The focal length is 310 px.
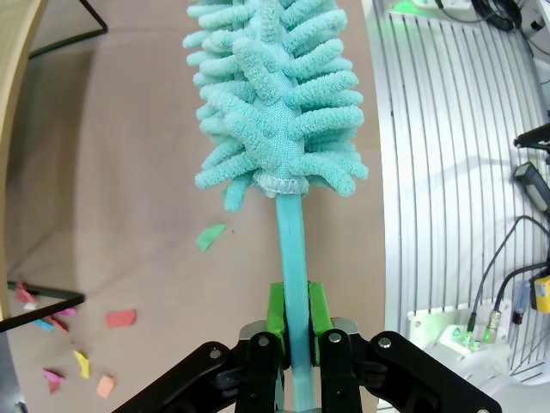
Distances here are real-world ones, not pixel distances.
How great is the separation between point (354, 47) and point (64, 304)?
0.506 m

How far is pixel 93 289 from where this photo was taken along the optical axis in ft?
1.183

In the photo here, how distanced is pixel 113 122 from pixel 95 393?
0.395 m

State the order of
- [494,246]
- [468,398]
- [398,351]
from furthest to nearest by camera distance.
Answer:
1. [494,246]
2. [398,351]
3. [468,398]

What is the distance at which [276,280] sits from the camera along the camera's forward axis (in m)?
0.363

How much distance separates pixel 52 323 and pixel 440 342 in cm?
63.5

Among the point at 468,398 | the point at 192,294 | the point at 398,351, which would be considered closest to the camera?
the point at 468,398

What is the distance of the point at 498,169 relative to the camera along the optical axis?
513 millimetres

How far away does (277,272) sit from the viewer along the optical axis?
36.3 centimetres

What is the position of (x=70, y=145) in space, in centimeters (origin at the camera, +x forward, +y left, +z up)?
(37.1, 29.7, 9.4)

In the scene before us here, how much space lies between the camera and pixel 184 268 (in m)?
0.363

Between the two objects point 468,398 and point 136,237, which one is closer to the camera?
point 468,398

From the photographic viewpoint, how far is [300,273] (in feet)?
0.380

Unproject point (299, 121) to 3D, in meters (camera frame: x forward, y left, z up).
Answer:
(0.098, -0.007, 0.029)

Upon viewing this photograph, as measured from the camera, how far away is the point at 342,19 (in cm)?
9.6

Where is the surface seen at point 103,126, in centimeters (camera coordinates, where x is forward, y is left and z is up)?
(37.2, 23.9, 11.7)

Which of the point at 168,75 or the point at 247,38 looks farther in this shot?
the point at 168,75

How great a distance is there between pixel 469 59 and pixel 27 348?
3.307 feet

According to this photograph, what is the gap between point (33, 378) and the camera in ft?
1.151

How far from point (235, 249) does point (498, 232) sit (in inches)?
19.69

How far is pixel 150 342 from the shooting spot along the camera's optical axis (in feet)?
1.173

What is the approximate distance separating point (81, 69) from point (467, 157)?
2.264 ft
